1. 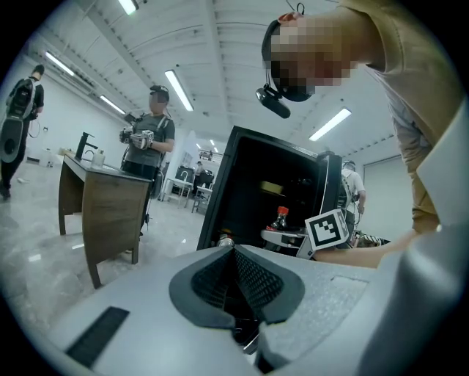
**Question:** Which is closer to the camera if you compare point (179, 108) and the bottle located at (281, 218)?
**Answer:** the bottle located at (281, 218)

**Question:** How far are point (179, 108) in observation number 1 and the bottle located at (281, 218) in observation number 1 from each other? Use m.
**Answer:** approximately 4.13 metres

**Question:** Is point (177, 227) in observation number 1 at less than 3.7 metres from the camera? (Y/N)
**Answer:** Y

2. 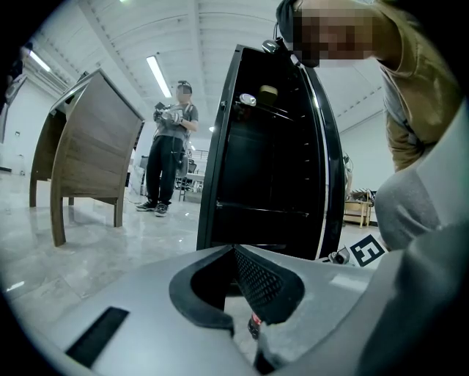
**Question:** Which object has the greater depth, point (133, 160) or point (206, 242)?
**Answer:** point (133, 160)

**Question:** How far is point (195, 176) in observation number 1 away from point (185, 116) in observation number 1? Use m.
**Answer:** approximately 2.19 metres

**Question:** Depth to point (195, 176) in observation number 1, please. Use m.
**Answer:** approximately 3.96 metres

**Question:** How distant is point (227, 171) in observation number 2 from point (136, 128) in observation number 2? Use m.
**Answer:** approximately 0.70 metres

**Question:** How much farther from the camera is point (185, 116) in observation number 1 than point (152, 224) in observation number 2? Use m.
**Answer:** 2.50 metres

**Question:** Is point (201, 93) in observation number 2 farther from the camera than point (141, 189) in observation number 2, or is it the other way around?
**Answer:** point (141, 189) in observation number 2

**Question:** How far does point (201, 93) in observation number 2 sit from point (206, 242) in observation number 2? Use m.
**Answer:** approximately 3.54 metres

